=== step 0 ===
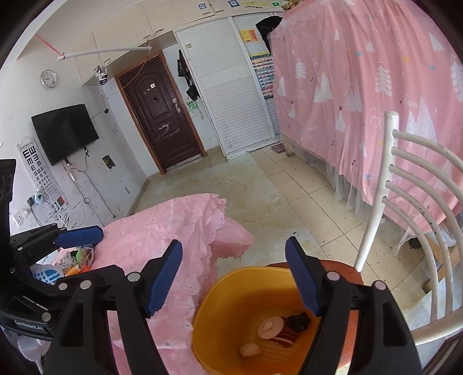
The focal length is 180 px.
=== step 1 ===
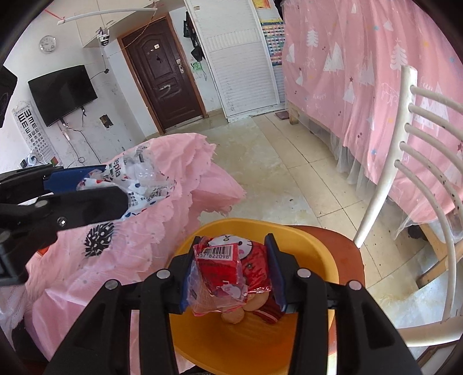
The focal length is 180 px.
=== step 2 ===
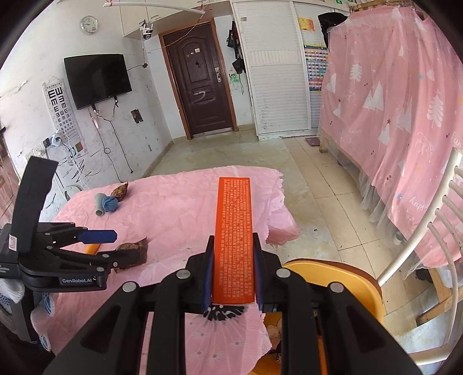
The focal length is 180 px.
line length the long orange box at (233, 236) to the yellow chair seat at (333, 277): 0.26 m
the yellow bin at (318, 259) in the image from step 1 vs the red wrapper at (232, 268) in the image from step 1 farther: the yellow bin
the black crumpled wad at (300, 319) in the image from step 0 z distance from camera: 0.33 m
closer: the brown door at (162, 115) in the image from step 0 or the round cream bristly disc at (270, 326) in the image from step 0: the round cream bristly disc
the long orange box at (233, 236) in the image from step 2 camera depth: 0.11 m
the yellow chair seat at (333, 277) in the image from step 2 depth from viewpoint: 0.25 m
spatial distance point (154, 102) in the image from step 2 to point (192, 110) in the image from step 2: 0.68 m
